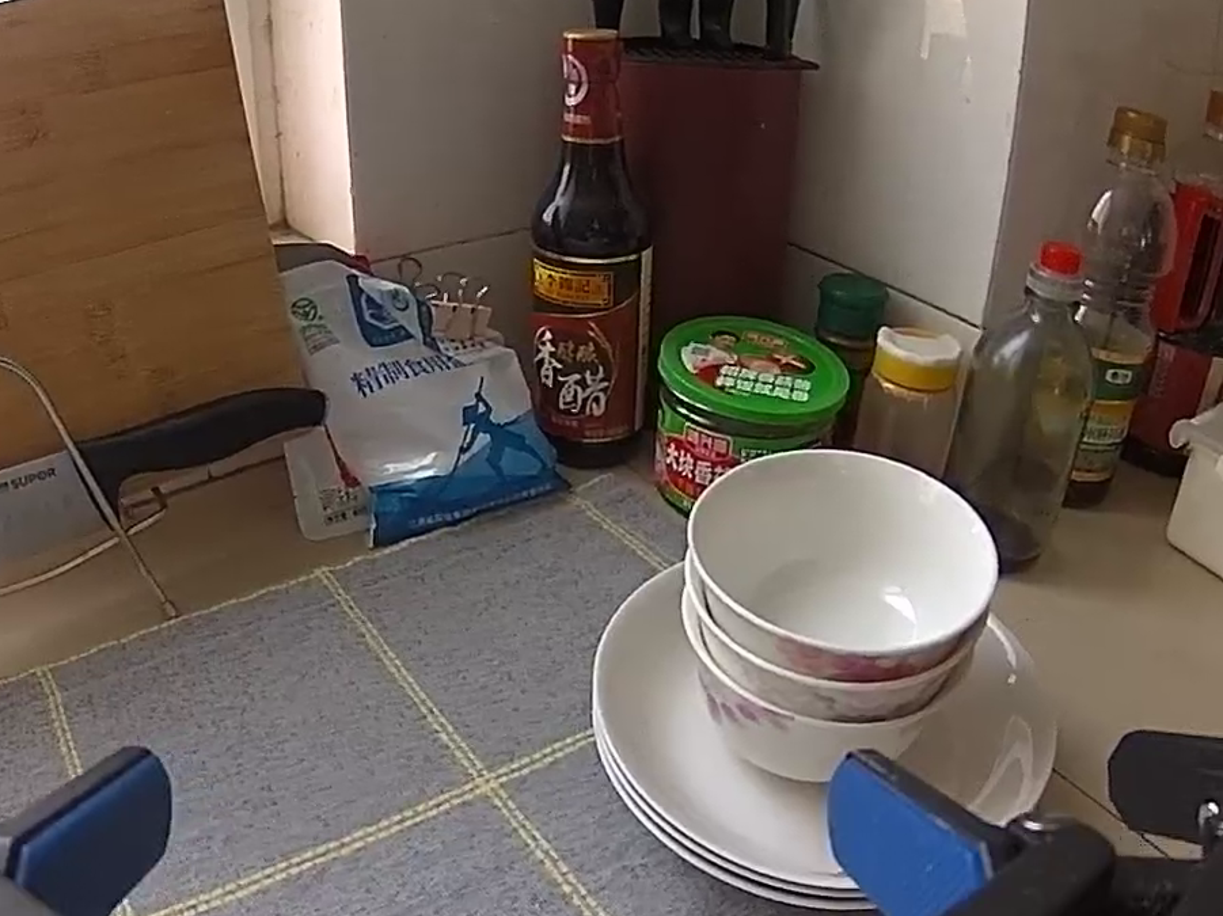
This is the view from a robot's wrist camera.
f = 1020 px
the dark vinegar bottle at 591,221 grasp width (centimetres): 6.2
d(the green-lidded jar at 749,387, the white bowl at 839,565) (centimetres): 15.8
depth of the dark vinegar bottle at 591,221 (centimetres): 51.3
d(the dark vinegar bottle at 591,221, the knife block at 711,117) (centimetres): 9.4
